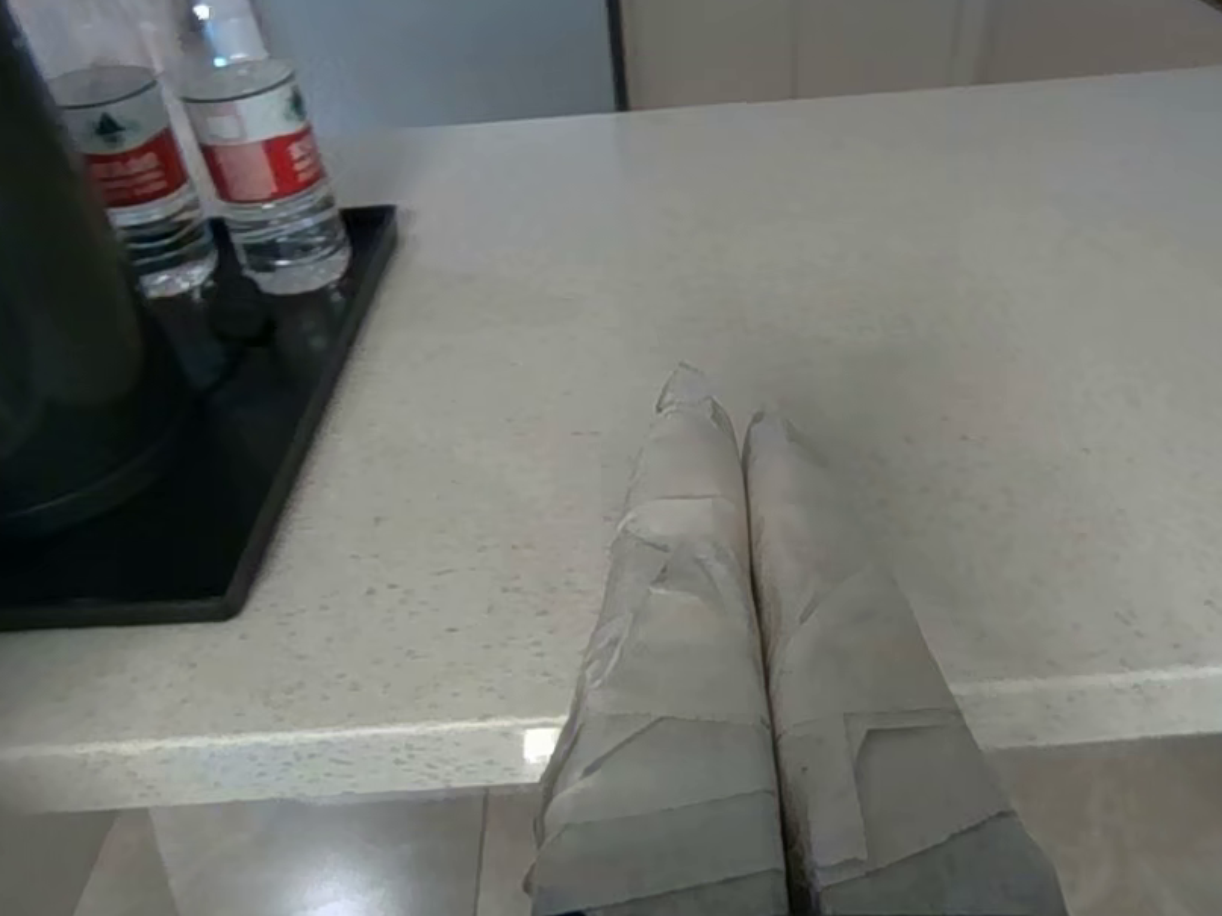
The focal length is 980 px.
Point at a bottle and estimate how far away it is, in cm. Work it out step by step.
Pixel: (235, 82)
Edges: (198, 140), (301, 100)
Span in pixels = √((301 − 198)² + (140 − 100)²) = 110 px
True span ≈ 6.0 cm
Depth = focal length × true span ÷ span in pixels = 980 × 6.0 ÷ 110 = 53.5 cm
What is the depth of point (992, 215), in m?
0.608
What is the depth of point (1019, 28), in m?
1.633
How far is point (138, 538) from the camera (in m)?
0.427
